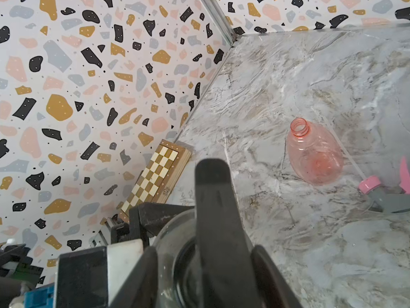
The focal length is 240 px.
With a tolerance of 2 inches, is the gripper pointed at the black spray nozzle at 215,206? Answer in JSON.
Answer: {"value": true}
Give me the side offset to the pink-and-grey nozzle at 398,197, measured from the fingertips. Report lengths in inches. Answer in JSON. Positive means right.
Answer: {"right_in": 11.1}
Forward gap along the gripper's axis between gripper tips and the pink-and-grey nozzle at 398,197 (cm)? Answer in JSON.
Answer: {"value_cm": 20.6}
